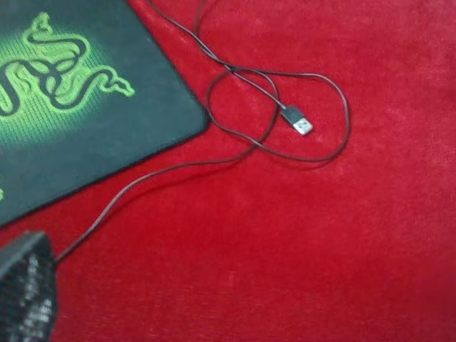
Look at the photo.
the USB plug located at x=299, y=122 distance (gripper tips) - 356 millimeters
